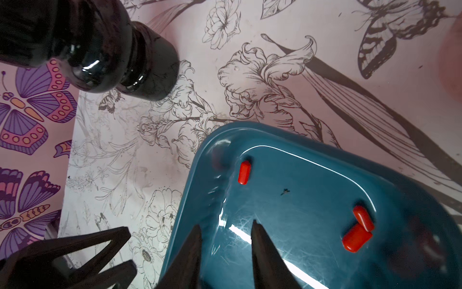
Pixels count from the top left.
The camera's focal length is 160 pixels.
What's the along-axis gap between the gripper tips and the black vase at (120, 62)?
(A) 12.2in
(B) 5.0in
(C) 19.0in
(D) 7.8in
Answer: B
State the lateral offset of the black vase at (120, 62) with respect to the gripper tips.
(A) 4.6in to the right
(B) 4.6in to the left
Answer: B
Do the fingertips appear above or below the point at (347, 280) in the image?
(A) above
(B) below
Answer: A
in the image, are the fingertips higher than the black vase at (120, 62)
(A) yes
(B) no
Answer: B
